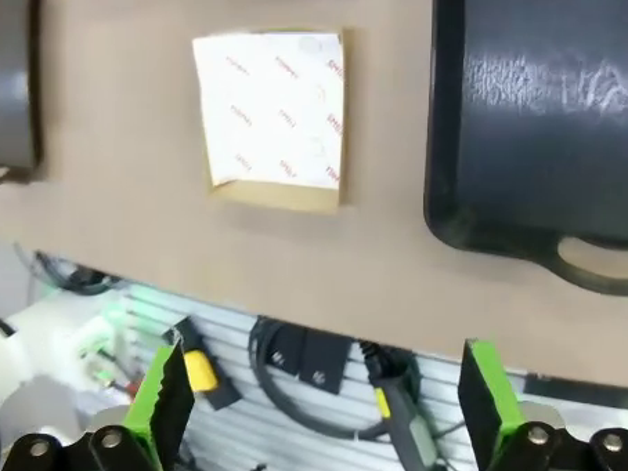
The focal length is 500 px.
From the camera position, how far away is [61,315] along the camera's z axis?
2.481 ft

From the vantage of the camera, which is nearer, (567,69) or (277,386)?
(567,69)

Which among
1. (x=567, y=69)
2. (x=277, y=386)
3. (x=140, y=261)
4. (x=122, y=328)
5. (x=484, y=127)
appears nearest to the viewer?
(x=567, y=69)

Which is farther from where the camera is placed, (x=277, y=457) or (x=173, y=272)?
(x=277, y=457)

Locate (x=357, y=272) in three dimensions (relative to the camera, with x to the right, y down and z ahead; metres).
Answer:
(0.037, 0.032, 0.427)

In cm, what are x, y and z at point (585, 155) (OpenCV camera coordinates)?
(19.1, -5.5, 31.5)

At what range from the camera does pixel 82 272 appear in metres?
0.782

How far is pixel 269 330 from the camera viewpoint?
65.0cm

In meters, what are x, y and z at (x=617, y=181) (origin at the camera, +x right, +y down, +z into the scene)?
(0.215, -0.037, 0.310)

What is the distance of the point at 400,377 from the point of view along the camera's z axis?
1.837 feet

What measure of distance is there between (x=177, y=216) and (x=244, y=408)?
1.233 feet

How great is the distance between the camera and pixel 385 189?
395 millimetres

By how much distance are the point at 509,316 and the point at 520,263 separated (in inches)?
1.85

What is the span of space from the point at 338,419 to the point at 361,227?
0.364 m

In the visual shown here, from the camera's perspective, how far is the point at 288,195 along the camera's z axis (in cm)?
43.3

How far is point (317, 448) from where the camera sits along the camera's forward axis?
0.701 m

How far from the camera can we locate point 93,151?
530 millimetres

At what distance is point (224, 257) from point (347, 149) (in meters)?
0.169

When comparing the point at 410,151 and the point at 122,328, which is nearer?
the point at 410,151

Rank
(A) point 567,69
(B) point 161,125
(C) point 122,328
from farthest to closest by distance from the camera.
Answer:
(C) point 122,328 > (B) point 161,125 > (A) point 567,69

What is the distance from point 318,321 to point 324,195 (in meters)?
0.120

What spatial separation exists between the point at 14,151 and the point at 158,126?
0.287 metres

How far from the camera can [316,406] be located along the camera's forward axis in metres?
0.675
